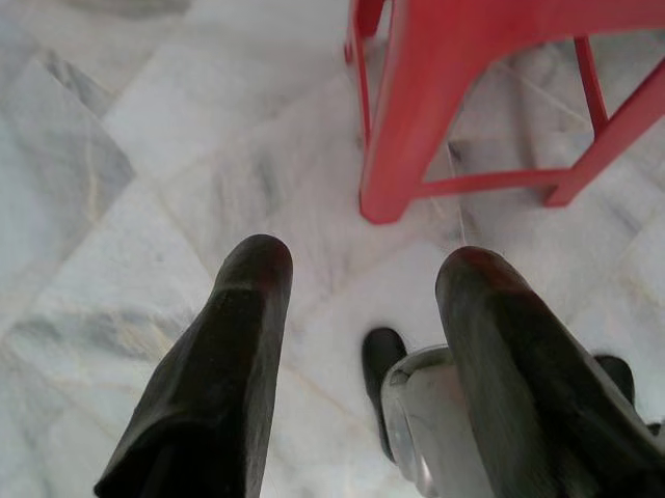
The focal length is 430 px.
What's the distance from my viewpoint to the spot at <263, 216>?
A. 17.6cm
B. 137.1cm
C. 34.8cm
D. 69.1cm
D
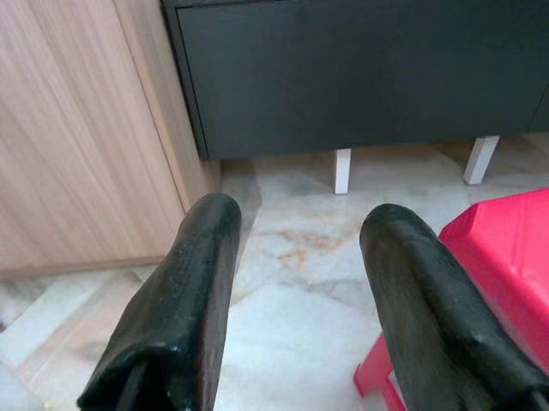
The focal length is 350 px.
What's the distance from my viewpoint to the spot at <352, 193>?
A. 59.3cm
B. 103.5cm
B
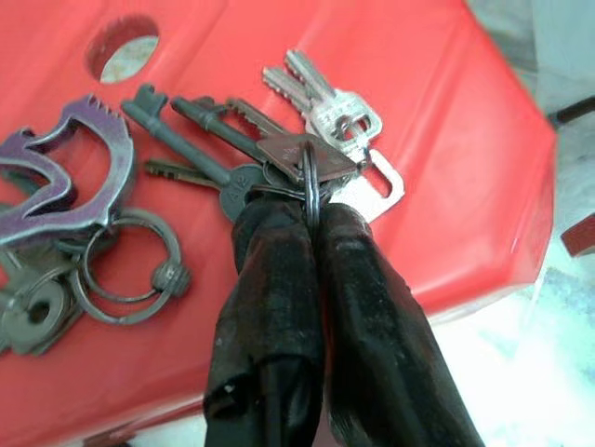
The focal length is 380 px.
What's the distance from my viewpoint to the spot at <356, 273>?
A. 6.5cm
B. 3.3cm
A
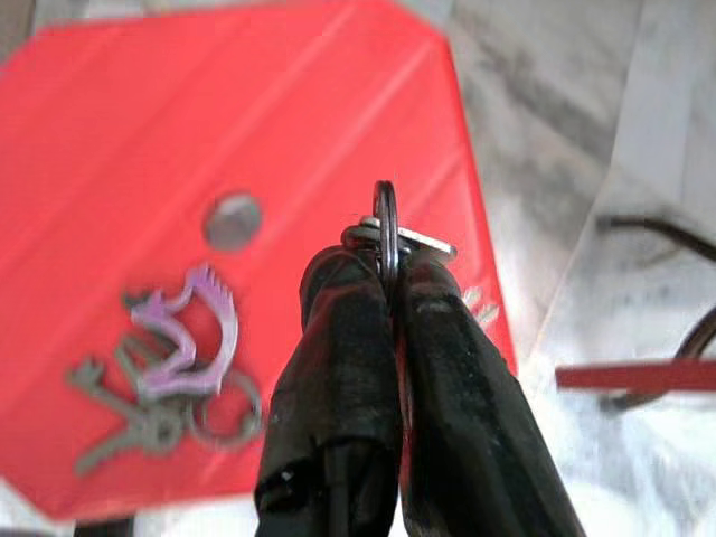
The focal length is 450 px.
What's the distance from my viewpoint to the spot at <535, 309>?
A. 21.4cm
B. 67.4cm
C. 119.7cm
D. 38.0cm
B
